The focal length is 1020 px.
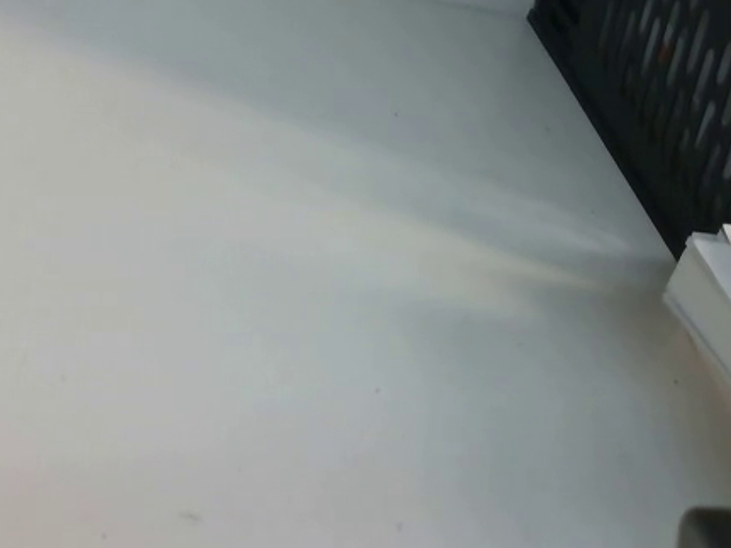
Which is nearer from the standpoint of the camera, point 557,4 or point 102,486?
point 102,486

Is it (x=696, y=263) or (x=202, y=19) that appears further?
(x=202, y=19)

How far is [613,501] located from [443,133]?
21.9 centimetres

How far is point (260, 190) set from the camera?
0.413m

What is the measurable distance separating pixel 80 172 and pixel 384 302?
0.125 meters

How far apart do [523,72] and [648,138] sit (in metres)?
0.105

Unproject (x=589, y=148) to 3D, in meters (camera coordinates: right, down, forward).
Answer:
(0.112, -0.063, 0.518)

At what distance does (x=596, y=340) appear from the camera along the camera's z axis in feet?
1.300

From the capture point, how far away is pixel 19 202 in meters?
0.366

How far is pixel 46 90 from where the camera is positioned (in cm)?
42.7

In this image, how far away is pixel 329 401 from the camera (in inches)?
12.96

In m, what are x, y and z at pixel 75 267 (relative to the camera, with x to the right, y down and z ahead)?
(-0.098, -0.002, 0.347)

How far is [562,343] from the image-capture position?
0.388m

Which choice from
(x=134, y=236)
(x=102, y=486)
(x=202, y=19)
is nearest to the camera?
(x=102, y=486)

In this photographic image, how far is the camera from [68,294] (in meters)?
0.335

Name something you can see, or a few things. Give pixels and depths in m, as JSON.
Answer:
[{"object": "stand", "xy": [686, 85], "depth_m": 0.460}]

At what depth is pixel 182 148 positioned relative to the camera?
0.420 meters

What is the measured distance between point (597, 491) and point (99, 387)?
16.1cm
